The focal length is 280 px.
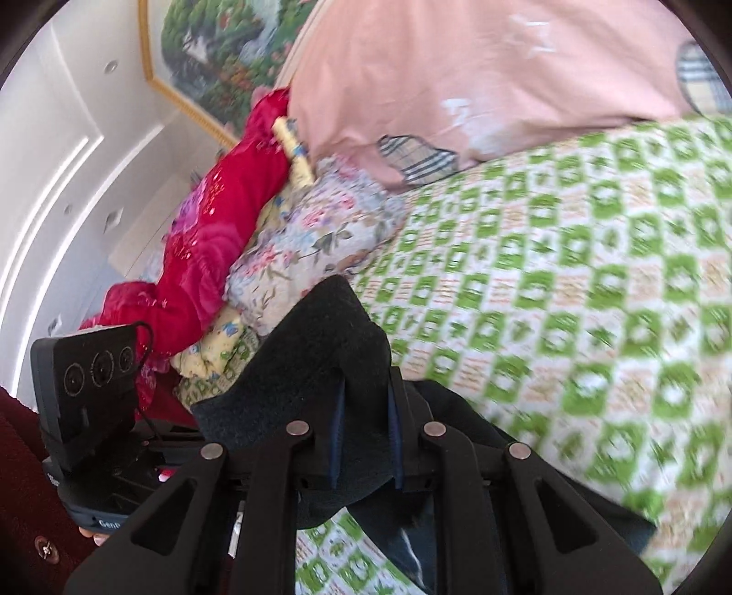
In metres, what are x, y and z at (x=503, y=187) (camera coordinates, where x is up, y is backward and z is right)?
(0.156, -0.329, 0.193)

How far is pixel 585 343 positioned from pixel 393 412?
201 millimetres

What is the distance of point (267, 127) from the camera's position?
61.9 centimetres

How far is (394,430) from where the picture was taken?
0.091 m

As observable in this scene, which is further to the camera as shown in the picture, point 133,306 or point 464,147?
point 133,306

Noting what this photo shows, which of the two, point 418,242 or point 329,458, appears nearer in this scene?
point 329,458

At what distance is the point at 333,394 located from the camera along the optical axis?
0.106 meters

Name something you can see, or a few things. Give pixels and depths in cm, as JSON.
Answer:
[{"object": "red blanket", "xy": [220, 220], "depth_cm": 55.6}, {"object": "pants", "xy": [320, 348], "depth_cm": 12.0}, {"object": "floral pillow", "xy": [311, 247], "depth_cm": 58.7}]

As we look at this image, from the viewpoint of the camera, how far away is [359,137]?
507mm

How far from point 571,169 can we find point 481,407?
289 millimetres

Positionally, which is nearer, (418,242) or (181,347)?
(418,242)

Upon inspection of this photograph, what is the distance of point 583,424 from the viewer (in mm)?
150

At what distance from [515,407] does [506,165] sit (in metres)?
0.319

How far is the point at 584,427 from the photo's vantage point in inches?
5.84

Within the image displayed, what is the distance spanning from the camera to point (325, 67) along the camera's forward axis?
387mm

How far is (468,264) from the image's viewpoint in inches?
13.41

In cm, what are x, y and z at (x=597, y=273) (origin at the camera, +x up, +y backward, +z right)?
(2.7, -20.0, 22.6)

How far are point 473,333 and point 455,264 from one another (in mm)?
108
